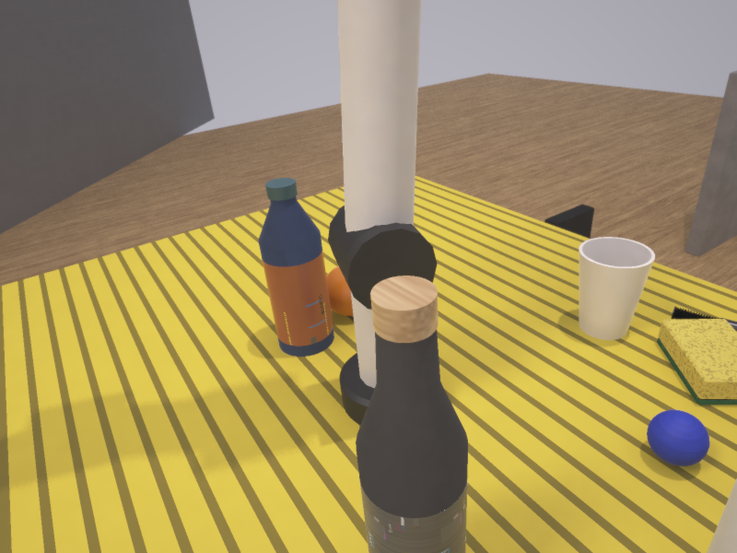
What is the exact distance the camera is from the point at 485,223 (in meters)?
0.84

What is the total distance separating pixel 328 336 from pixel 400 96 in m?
0.31

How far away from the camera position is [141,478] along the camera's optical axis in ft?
1.44

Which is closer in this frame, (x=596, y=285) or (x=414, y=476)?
(x=414, y=476)

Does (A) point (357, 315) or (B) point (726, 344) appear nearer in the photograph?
(A) point (357, 315)

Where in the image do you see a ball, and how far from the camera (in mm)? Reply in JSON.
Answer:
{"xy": [678, 438], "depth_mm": 389}

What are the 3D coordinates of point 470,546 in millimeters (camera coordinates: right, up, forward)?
(72, -192, 365)

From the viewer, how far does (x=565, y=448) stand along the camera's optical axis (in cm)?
43.3

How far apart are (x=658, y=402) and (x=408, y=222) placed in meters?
0.29

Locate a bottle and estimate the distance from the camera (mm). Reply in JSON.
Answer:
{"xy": [411, 430], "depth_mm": 244}

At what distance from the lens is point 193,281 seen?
0.74m

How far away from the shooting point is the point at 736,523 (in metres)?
0.25

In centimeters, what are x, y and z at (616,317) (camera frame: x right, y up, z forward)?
(26.0, -4.3, 53.5)

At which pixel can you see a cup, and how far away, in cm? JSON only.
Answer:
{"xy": [611, 285], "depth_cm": 51.4}

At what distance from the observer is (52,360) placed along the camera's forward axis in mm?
600

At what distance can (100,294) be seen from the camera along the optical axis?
732mm

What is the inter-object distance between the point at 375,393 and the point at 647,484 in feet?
0.90

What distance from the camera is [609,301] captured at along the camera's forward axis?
0.53 meters

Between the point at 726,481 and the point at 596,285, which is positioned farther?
the point at 596,285

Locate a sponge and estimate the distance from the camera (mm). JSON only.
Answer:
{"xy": [703, 358], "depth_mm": 474}

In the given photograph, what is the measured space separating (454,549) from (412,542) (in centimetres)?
3.2
